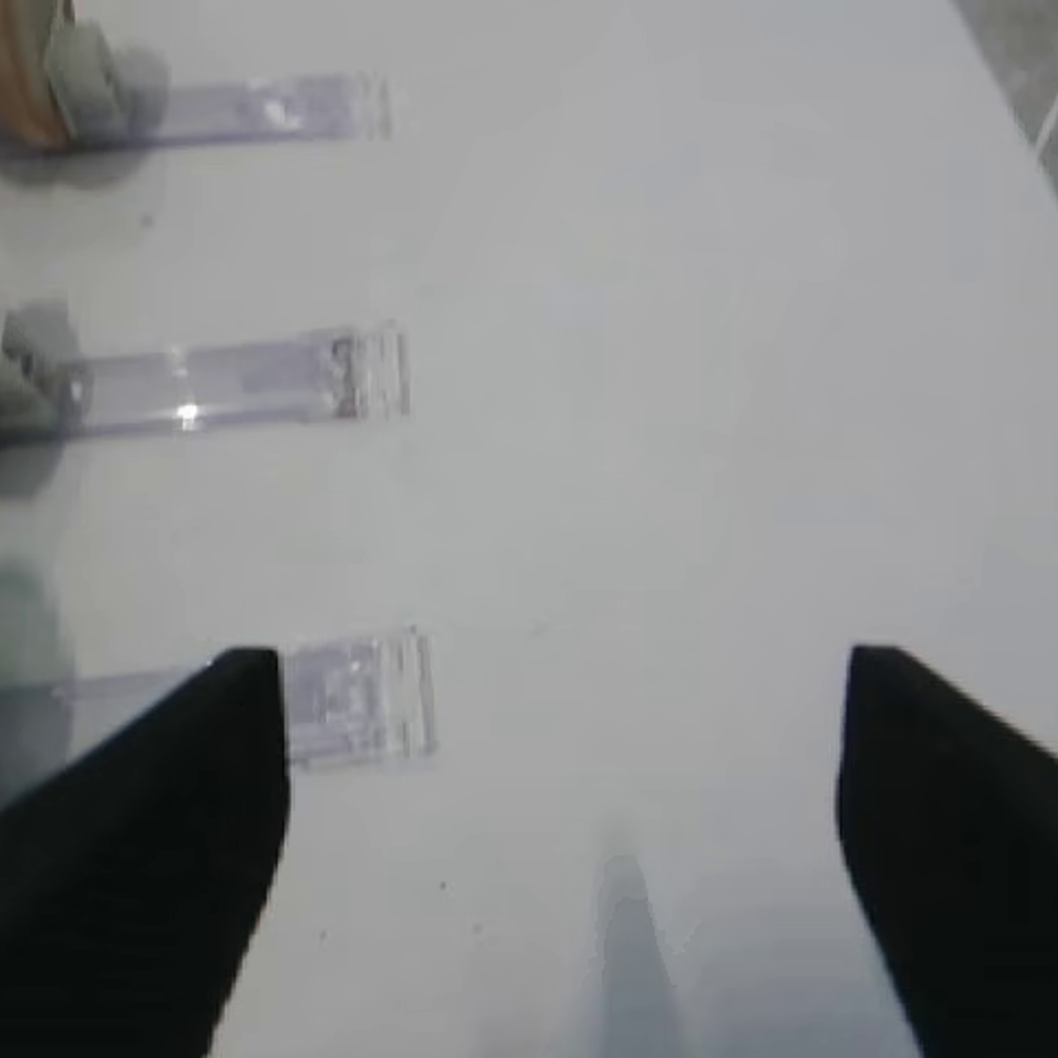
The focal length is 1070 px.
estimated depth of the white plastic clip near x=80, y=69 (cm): 42.5
